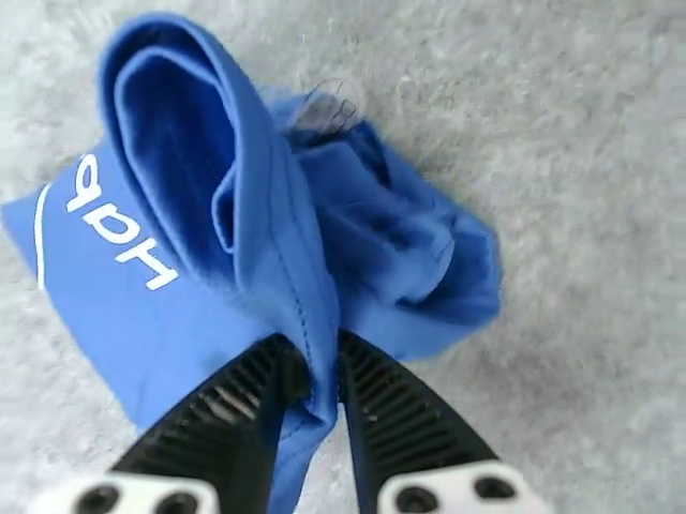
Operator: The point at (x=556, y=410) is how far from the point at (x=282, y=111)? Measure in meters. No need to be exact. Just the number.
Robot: 0.18
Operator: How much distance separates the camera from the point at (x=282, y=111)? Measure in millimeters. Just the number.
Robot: 186
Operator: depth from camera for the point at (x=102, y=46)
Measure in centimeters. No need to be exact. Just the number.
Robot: 19
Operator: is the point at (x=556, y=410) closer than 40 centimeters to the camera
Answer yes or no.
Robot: yes
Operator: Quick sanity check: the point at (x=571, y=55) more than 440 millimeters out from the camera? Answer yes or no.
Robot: no
